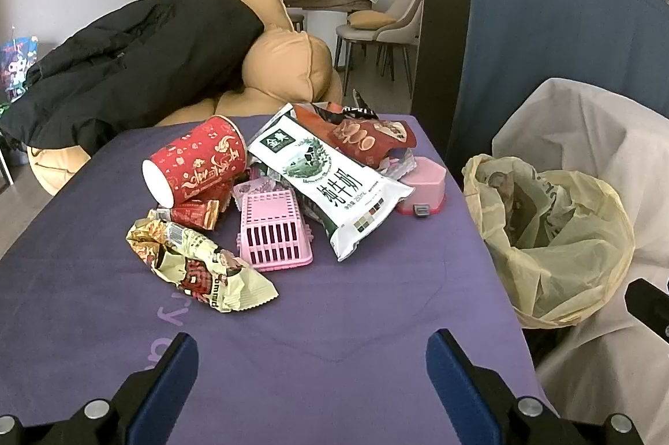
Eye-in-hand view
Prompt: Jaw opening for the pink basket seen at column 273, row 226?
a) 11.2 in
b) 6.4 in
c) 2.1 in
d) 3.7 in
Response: c

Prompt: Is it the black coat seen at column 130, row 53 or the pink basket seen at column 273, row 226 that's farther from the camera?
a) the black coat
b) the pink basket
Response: a

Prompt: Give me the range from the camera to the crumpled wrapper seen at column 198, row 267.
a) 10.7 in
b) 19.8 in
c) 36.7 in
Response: a

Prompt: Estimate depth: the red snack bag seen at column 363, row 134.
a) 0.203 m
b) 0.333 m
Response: b

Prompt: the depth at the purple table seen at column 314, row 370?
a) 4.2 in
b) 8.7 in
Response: b

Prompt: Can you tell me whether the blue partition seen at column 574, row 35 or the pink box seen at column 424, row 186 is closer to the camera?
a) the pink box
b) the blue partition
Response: a

